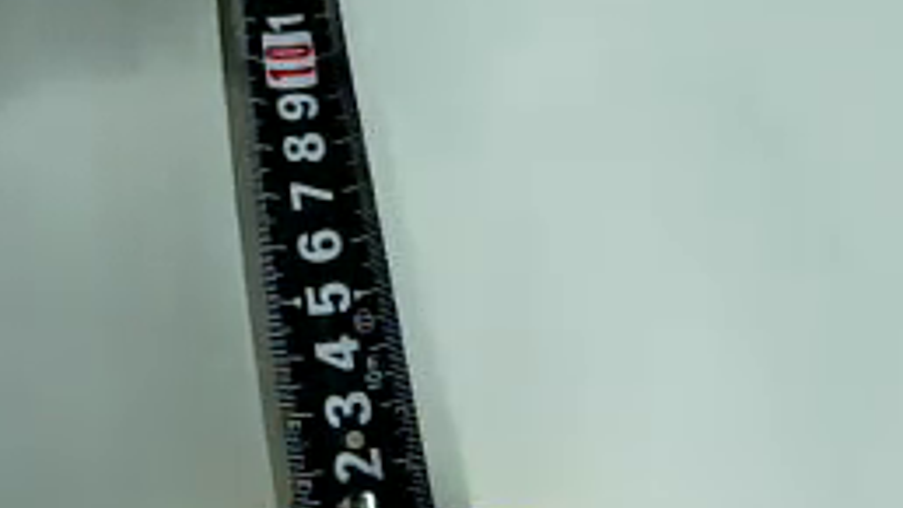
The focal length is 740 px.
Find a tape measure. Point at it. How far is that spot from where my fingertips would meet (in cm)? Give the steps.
Where the fingertips would meet: at (402, 490), depth ≈ 12.5 cm
Tape measure: at (327, 324), depth ≈ 12.3 cm
Ahead = object depth − fingertip depth = 12.3 − 12.5 = -0.2 cm
Right of the fingertips ≈ -1.3 cm
Down from the fingertips ≈ -3.3 cm
Straight-line distance = √(ahead² + right² + down²) = √((-0.2)² + (-1.3)² + (-3.3)²) = 3.6 cm
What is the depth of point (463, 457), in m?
0.132
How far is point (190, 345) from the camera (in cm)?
14.2
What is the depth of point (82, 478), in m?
0.132
